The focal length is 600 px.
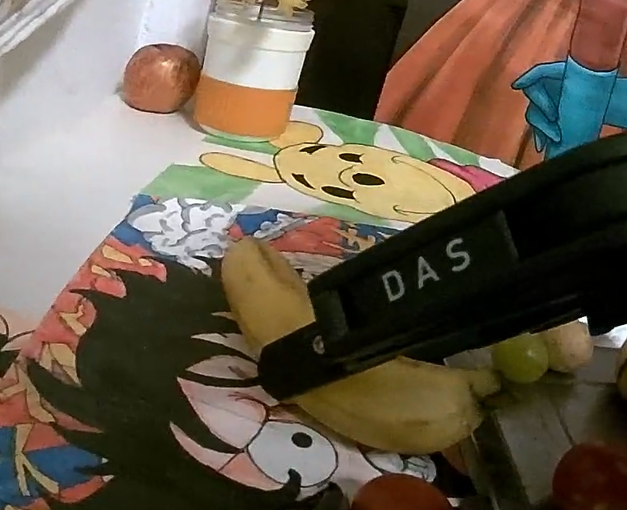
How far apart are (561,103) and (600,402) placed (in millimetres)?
586

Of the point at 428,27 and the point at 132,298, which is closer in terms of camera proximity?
the point at 132,298

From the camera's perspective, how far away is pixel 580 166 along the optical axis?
0.10 meters

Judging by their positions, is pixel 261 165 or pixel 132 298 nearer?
pixel 132 298

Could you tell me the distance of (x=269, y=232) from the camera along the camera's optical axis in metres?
0.32

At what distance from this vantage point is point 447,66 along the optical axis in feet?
2.38

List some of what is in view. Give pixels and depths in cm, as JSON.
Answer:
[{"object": "green grape", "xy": [520, 359], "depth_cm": 24.0}, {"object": "cartoon-painted table", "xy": [3, 395], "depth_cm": 17.7}, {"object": "yellow banana", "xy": [388, 401], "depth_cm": 17.5}, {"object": "metal tray", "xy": [524, 453], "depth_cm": 20.1}]

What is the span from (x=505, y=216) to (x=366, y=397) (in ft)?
0.28

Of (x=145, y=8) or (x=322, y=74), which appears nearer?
(x=145, y=8)

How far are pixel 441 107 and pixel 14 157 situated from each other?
55.0 centimetres

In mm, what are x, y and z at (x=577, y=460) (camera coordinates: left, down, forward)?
(-86, 66, 172)

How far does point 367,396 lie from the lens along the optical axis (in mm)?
178

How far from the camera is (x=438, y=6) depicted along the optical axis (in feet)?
2.27

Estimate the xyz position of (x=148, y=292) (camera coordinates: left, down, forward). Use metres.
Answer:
(0.071, 0.014, 0.249)

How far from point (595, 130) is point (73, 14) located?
0.65m

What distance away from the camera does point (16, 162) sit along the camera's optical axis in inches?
13.64

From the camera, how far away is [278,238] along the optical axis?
31.3 cm

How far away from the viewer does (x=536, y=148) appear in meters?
0.76
